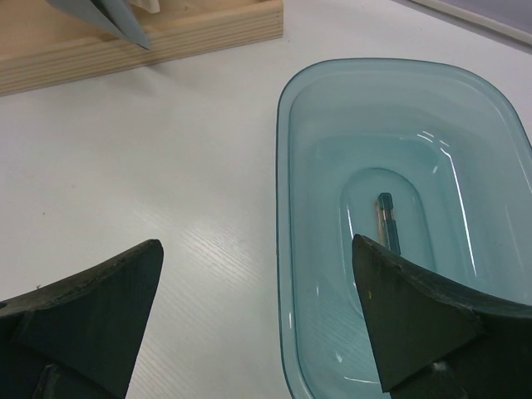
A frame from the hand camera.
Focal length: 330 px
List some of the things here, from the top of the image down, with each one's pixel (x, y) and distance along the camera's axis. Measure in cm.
- wooden tray: [41, 45]; 50.4 cm
- teal plastic container: [453, 155]; 38.0 cm
- black marker: [388, 235]; 34.7 cm

